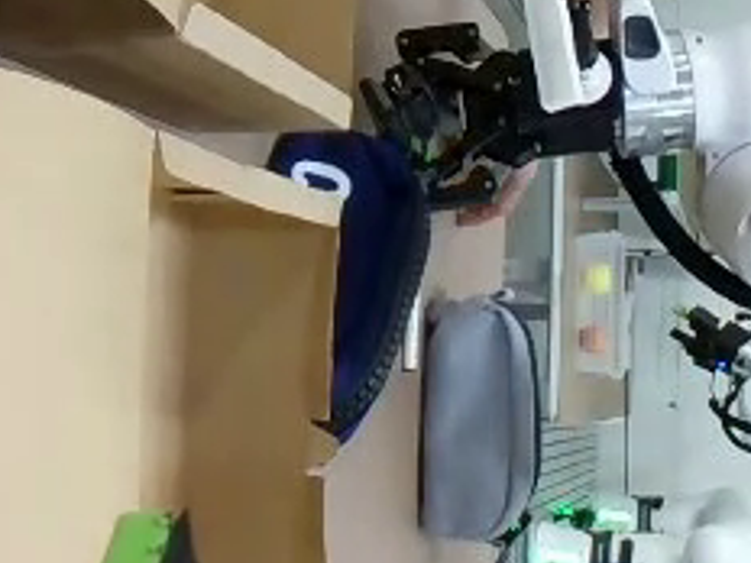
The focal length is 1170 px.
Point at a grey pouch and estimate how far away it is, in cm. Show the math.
Position in the image: (480, 431)
Opposite edges: (480, 299), (480, 538)
Apparent size = 538 - 299 = 239 px
True size ≈ 20.8 cm
Depth = focal length · true size / apparent size = 1170 · 20.8 / 239 = 101.8 cm
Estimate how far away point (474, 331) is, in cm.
99.9
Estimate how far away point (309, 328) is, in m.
0.573
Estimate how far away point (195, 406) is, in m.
0.589
